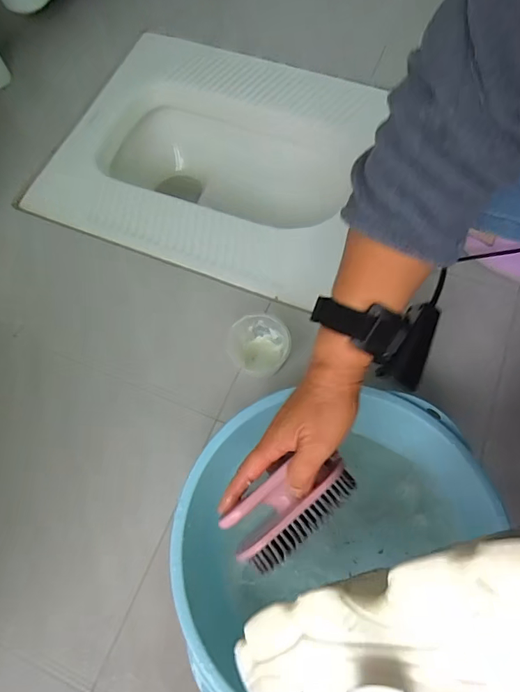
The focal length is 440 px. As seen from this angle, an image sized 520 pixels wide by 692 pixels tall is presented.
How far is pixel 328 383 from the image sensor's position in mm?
323

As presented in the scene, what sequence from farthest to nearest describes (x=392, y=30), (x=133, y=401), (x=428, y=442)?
1. (x=392, y=30)
2. (x=133, y=401)
3. (x=428, y=442)

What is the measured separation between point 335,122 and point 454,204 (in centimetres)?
53.3

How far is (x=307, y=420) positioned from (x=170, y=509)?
260 mm

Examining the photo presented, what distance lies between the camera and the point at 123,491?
0.501m

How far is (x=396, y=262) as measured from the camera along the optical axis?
0.300 m

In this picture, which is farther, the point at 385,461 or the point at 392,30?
the point at 392,30

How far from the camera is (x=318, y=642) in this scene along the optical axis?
0.264 metres

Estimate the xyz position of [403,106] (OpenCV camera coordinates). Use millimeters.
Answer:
(88, -148, 271)

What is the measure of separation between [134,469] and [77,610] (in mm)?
154

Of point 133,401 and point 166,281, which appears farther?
point 166,281

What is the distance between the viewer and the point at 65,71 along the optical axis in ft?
2.895

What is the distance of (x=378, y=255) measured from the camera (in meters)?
0.305

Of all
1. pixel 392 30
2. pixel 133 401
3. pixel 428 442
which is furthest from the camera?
pixel 392 30

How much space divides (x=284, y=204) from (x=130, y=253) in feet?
1.062

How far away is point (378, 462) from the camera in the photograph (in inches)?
19.02

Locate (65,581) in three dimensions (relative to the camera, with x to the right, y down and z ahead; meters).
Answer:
(-0.211, 0.255, 0.477)

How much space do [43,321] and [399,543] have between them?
1.727 feet

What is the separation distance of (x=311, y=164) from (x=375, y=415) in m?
0.497

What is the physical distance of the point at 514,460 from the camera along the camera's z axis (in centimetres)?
51.1

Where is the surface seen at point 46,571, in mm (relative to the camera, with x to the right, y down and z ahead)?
(-232, 245, 479)

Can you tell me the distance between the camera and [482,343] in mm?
556

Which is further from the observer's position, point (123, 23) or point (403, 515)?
point (123, 23)
